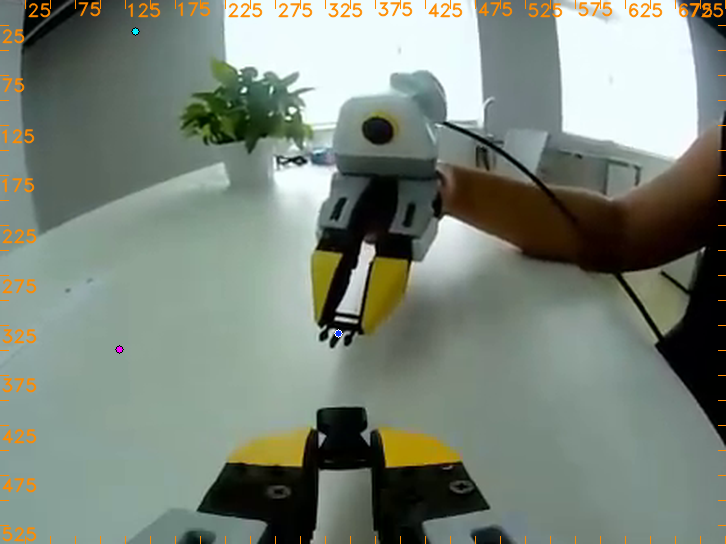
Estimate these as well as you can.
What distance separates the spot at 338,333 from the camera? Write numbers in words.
Twenty centimetres
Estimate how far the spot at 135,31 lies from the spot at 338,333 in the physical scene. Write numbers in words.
Two hundred ninety-three centimetres
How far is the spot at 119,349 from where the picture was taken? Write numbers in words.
Twenty-three centimetres
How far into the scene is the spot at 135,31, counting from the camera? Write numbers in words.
One hundred seventy centimetres
